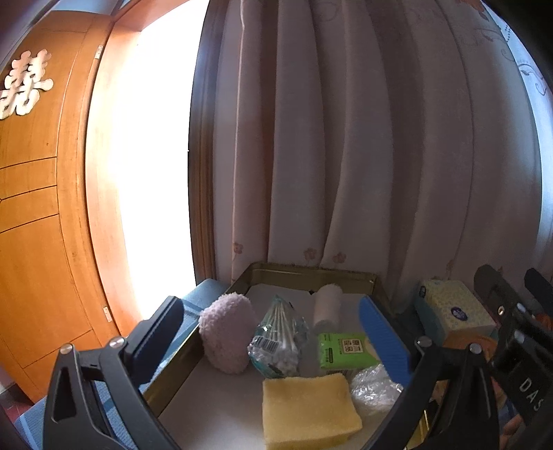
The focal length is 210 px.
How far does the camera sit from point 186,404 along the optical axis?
0.123 meters

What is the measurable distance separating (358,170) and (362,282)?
0.522 feet

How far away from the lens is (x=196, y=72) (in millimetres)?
309

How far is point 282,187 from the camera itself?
0.262 m

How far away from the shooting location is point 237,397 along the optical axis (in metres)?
0.142

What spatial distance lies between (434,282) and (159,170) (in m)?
0.652

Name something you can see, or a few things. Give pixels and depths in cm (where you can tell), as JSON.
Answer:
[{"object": "wooden door", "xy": [31, 207]}, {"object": "green tissue pack", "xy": [344, 349], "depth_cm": 17.1}, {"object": "yellow sponge", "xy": [308, 403], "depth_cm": 10.9}, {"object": "gold metal box", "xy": [310, 273], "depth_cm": 30.5}, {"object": "fluffy pink ball", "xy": [227, 332], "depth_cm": 16.5}, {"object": "crinkled plastic bag", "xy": [374, 387], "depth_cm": 11.9}]

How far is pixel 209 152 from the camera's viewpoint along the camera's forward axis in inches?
13.41

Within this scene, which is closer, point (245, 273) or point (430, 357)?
point (430, 357)

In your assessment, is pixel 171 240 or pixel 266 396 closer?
pixel 266 396

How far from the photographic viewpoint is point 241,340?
0.556 ft

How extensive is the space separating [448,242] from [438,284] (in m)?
0.064

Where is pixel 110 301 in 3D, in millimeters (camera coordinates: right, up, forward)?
(-844, -340, 842)

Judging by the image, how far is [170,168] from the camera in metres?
0.464

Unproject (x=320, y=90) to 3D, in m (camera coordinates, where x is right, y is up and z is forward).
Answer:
(0.063, 0.186, 0.217)

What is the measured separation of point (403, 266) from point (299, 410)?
0.792 feet

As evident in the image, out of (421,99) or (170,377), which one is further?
(421,99)

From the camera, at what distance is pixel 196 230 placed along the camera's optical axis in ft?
1.305
